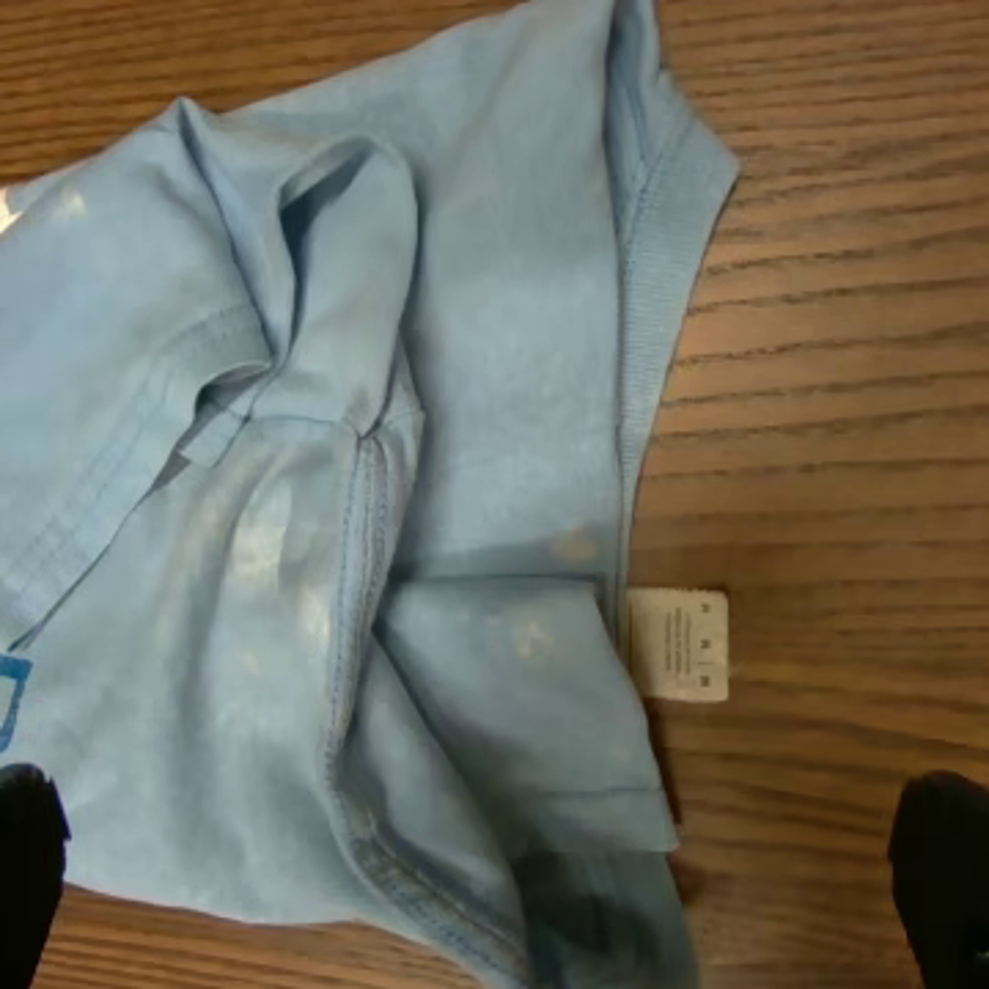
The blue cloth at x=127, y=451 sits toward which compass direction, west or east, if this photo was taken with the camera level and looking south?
east

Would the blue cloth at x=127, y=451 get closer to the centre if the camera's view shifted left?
yes

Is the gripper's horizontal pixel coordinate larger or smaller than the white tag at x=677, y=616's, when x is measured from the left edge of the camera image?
smaller

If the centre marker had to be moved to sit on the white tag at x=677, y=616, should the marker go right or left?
right

